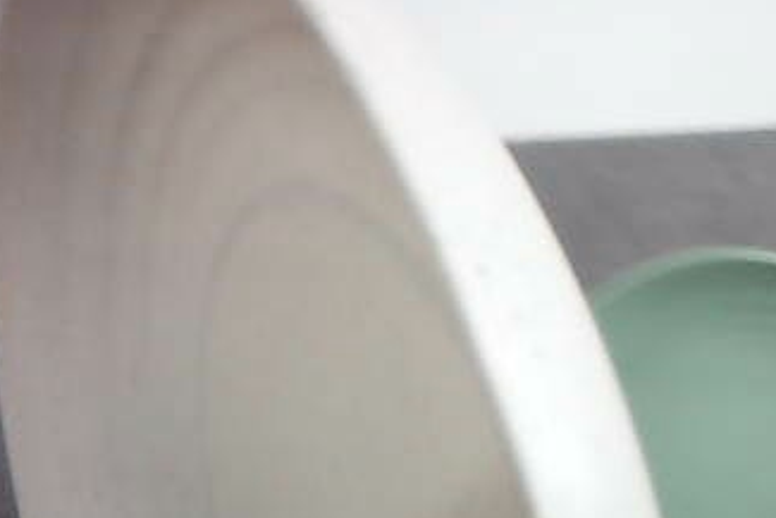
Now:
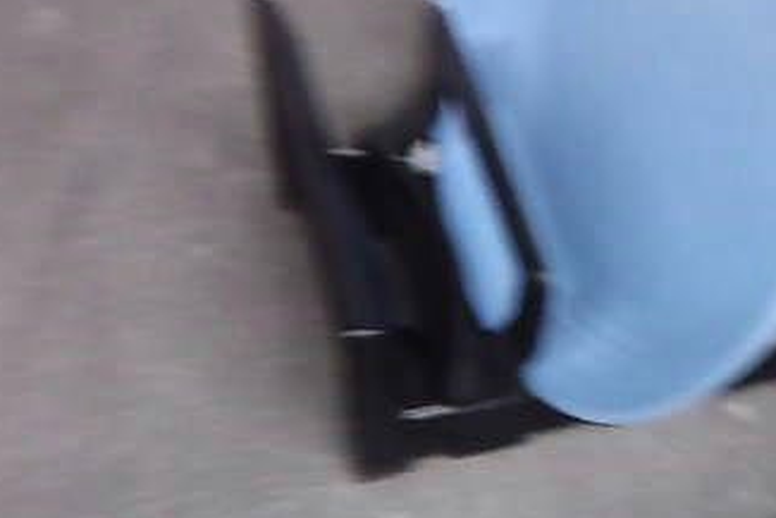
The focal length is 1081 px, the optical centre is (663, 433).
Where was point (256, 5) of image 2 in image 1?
out of view
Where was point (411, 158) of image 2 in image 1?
out of view
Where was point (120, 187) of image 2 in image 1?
out of view
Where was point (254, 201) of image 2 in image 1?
out of view
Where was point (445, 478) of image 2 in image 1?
out of view
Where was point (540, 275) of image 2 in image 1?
out of view
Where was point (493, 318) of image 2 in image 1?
out of view
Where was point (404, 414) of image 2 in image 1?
out of view
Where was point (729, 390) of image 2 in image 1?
out of view
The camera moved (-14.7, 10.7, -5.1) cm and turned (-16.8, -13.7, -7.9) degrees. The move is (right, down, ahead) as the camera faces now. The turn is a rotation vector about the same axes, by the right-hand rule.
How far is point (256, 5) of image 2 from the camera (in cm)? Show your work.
Match in image 1: out of view, so can't triangulate
Estimated depth ≈ 31.7 cm
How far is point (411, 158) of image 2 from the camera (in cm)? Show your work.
Match in image 1: out of view, so can't triangulate
Estimated depth ≈ 36.4 cm
